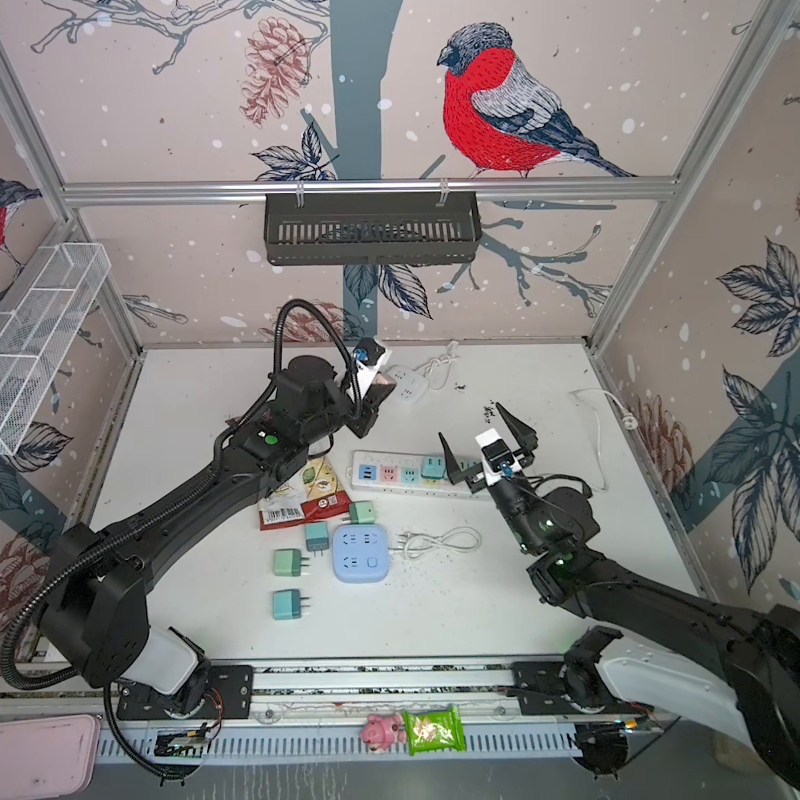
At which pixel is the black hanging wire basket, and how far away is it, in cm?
(300, 228), 95.6 cm
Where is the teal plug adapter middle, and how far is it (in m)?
(317, 534), 0.901 m
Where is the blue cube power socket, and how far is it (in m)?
(361, 554), 0.891 m
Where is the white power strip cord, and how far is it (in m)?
(630, 421), 1.105 m
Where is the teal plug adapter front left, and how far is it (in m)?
(289, 600), 0.819 m
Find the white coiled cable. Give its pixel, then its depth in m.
(460, 537), 0.905 m
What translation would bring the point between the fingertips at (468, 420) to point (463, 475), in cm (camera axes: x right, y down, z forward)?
-2.4, 7.4, -6.0
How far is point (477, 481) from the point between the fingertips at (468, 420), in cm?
10.2
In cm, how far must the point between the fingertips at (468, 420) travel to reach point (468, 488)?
11.0
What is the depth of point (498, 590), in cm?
85.6
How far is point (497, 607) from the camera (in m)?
0.831
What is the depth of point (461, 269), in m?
1.124
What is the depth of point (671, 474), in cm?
99.8
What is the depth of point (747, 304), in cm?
77.1
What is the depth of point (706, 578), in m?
0.907
